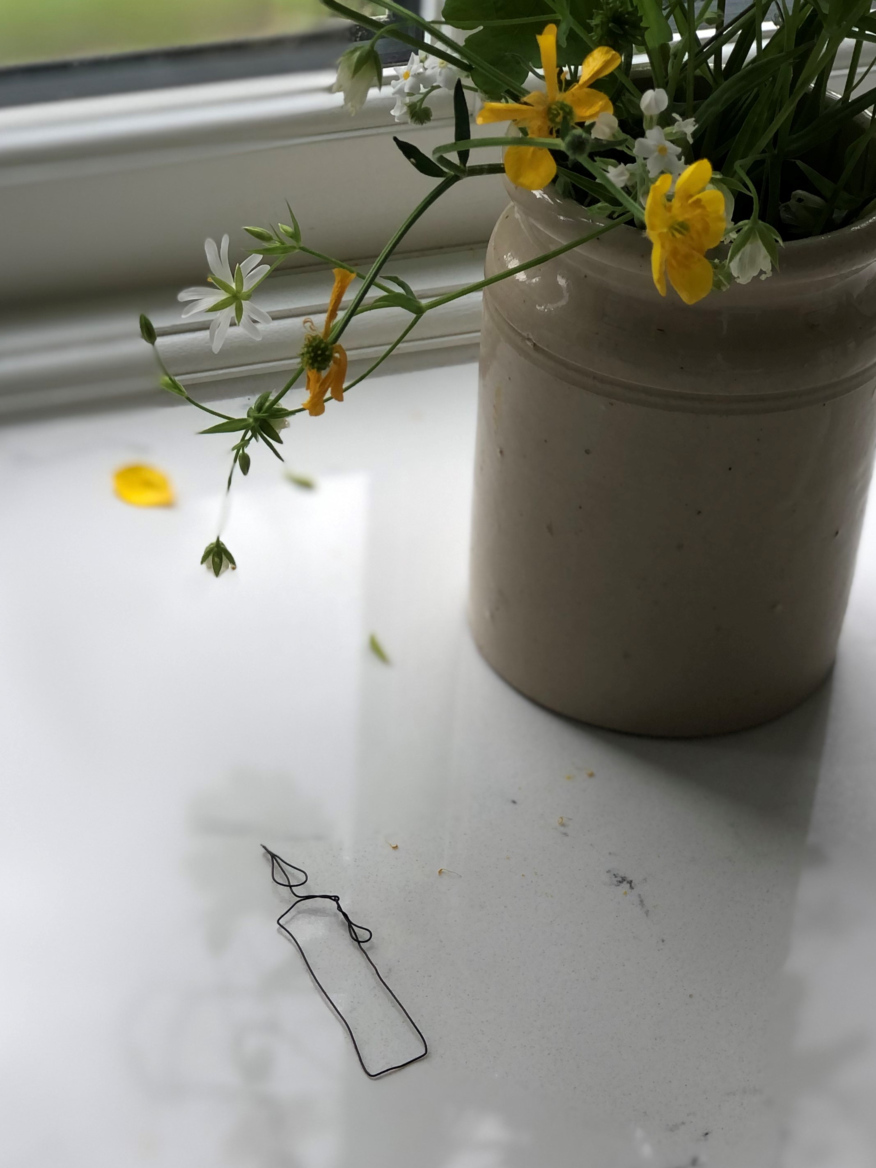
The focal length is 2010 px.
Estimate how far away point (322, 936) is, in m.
0.452
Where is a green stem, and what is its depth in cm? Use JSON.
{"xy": [478, 287], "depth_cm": 38.5}
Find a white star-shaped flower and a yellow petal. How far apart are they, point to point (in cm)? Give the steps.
White star-shaped flower: at (228, 296), depth ~ 39.8 cm
Yellow petal: at (549, 60), depth ~ 35.3 cm
Offset in the image plane ~ 7.0 cm
Depth offset = 39.8 - 35.3 = 4.5 cm
Total distance = sqrt(offset in the image plane**2 + depth offset**2) = sqrt(7.0**2 + 4.5**2) = 8.3 cm
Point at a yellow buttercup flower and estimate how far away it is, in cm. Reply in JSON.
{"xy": [550, 111], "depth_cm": 36.3}
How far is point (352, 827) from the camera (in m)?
0.477
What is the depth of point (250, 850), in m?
0.471
